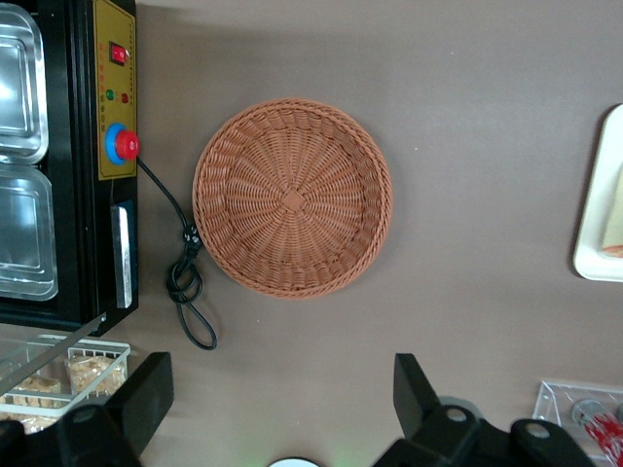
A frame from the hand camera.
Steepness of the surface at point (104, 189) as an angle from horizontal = 89 deg
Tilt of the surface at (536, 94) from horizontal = 0 deg
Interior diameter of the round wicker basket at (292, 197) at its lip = 27.3 centimetres
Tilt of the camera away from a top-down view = 13 deg
